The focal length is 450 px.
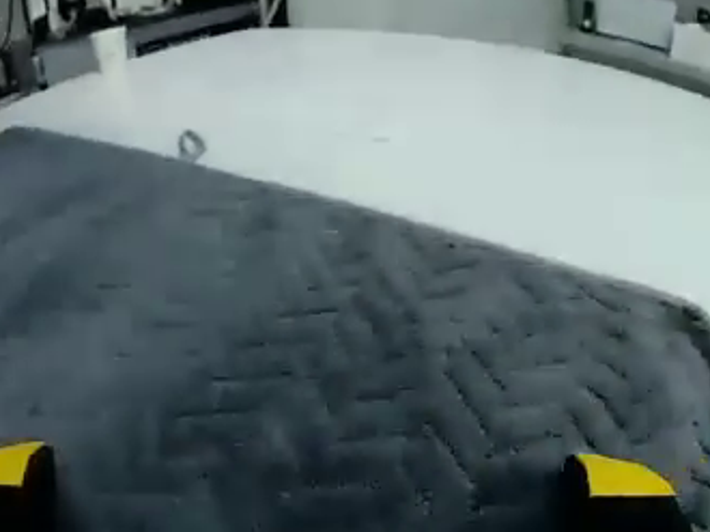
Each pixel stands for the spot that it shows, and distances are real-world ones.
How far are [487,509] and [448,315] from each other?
0.276 feet

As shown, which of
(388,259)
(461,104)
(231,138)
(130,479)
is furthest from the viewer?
(461,104)

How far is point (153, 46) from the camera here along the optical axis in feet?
6.823

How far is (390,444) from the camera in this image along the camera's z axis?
0.135 meters

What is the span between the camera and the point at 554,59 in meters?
0.721

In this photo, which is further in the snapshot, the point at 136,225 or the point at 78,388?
the point at 136,225

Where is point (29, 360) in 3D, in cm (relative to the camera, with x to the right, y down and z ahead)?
(-13.7, 4.2, 15.5)

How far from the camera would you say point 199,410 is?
144mm

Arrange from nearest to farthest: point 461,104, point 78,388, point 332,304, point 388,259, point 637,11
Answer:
point 78,388 → point 332,304 → point 388,259 → point 461,104 → point 637,11

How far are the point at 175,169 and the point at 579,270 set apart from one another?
10.78 inches

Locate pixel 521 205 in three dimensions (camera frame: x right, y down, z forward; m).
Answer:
(0.103, -0.036, 0.266)

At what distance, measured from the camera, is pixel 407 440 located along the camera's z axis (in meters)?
0.136

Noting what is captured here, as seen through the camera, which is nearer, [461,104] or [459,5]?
[461,104]

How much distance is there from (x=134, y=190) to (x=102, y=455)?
208 millimetres

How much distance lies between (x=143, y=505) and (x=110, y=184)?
254 mm

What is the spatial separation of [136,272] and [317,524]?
15.4 centimetres

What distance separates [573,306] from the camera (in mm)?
185

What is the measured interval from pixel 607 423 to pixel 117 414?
0.565 feet

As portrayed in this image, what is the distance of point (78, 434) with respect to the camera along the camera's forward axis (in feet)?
0.428

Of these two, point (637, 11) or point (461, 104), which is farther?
point (637, 11)

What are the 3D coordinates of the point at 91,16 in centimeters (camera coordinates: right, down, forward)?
(-171.0, -168.3, 233.5)

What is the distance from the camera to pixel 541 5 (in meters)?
2.011

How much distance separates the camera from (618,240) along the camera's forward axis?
0.770 feet
